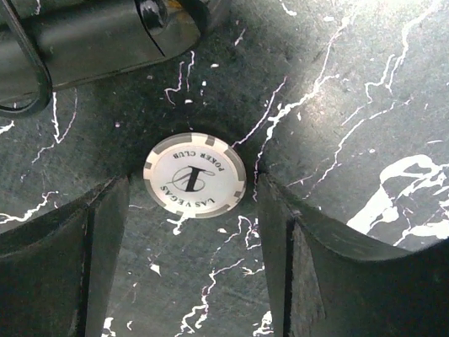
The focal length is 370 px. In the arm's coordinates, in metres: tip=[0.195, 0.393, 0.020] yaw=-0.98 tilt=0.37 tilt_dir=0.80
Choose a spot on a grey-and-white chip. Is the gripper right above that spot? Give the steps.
Grey-and-white chip: at (195, 174)
Spot straight below the gripper: (190, 181)
Offset right in the picture ≈ 0.001 m
Offset up in the picture ≈ 0.004 m
Picture right, in the arm's axes = (cos(yaw), sin(yaw)) = (cos(-0.98), sin(-0.98)) = (0.557, -0.830)
Picture up, in the arm's axes = (-sin(yaw), cos(yaw)) = (0.830, 0.557)
Move = offset right × picture right + offset up × picture up = 0.001 × (0.557, -0.830) + 0.004 × (0.830, 0.557) = (0.004, 0.001) m
Target = tip + move = (0.195, 0.393) + (0.004, 0.001) = (0.199, 0.394) m
Length of the move = √(0.004² + 0.001²) = 0.004 m
Lined up (within 0.02 m)? 0.004 < 0.02, so yes
